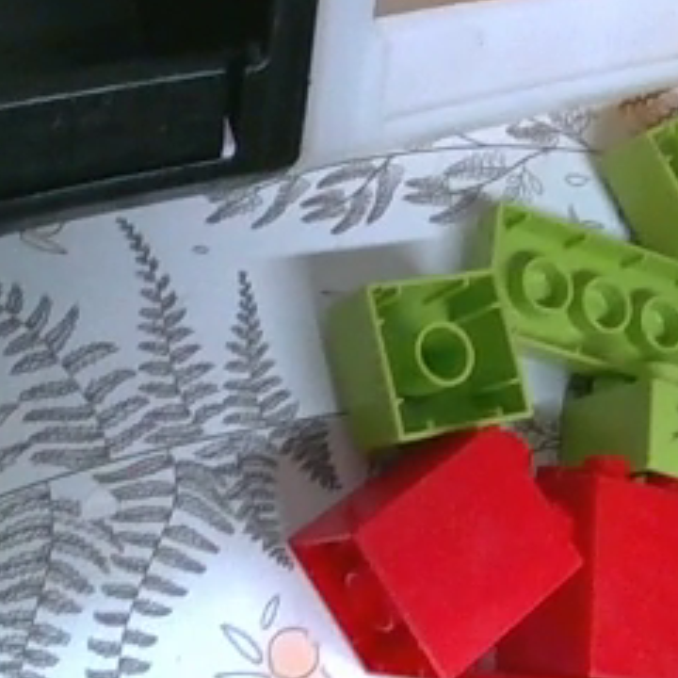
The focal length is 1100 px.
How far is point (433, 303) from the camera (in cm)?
23.4
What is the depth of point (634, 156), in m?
0.265
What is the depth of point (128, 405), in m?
0.220
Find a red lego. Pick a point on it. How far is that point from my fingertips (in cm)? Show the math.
Where the fingertips would meet: pixel (248, 655), depth: about 9.4 cm
Red lego: pixel (439, 549), depth: about 19.9 cm
Forward = object depth - fingertip depth = 19.9 - 9.4 = 10.5 cm
Right of the fingertips: about 3.7 cm
Down from the fingertips: about 1.9 cm
Straight-line distance = sqrt(forward^2 + right^2 + down^2) = sqrt(10.5^2 + 3.7^2 + 1.9^2) = 11.3 cm
